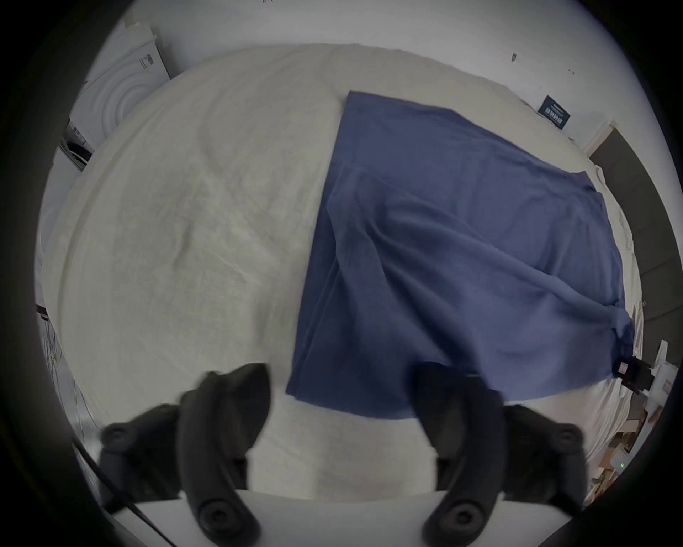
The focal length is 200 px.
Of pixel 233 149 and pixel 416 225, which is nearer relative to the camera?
pixel 416 225

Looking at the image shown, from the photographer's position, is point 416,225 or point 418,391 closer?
point 418,391

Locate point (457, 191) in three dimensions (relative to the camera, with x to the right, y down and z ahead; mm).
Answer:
(108, -78, 160)

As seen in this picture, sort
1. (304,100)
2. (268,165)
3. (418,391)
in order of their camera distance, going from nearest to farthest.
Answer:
1. (418,391)
2. (268,165)
3. (304,100)

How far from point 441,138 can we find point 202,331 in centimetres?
30.1

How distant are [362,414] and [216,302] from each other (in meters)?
0.125

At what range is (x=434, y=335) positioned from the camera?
0.403 ft

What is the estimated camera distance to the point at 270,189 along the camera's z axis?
0.152 m

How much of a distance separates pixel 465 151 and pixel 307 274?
22.7 centimetres

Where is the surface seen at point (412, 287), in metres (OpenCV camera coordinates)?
(0.047, 0.009, 0.129)

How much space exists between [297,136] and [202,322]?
7.52 inches

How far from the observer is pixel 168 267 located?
13.1cm

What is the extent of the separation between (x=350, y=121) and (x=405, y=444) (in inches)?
11.74

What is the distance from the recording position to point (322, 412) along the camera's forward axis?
11.0cm

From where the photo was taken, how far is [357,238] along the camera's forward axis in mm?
136

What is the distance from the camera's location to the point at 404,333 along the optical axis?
0.391 ft

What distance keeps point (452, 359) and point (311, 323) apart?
100 mm

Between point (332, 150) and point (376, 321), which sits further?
point (332, 150)

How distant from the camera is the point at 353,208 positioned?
0.474 ft

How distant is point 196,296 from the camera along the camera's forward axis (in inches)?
4.96

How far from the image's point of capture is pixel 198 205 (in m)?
0.148

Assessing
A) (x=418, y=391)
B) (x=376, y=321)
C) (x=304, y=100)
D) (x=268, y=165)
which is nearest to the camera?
(x=418, y=391)

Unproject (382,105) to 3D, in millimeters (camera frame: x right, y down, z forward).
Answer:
(52, -218, 197)
